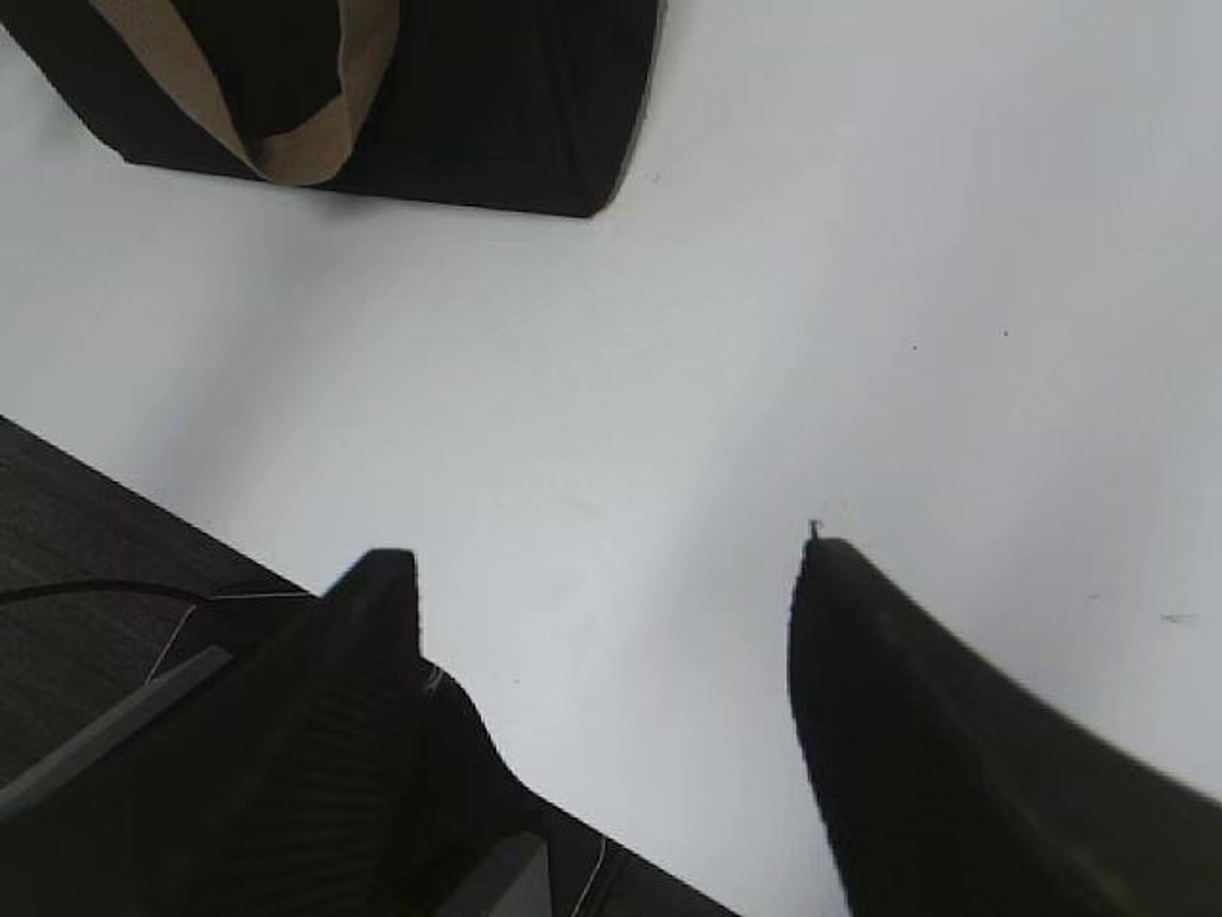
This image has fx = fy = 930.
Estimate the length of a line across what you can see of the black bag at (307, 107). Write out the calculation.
Real size ≈ 25.7 cm
Opposite edges: (73, 107), (640, 107)
Size in pixels = 640 - 73 = 567 px
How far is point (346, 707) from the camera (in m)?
0.091
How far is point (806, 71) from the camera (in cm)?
43.6
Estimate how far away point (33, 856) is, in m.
0.060
